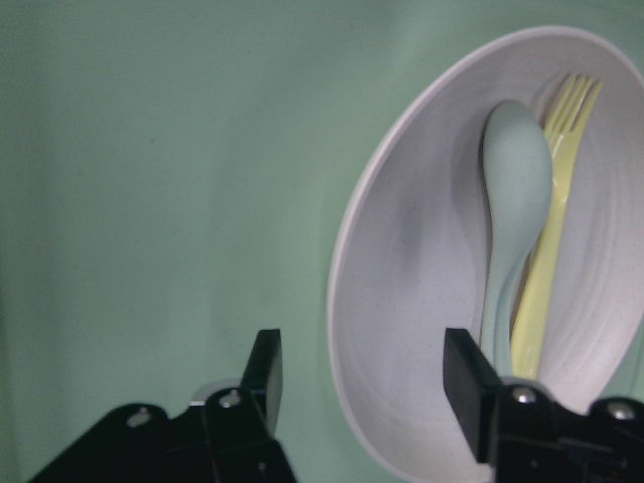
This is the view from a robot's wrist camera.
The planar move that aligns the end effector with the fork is 9 centimeters right and 8 centimeters up.
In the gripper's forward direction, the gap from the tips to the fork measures 7 centimeters.
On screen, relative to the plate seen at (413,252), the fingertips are lower.
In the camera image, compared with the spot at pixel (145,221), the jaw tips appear lower.
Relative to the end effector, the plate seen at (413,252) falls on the right.
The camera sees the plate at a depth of 20 centimeters.
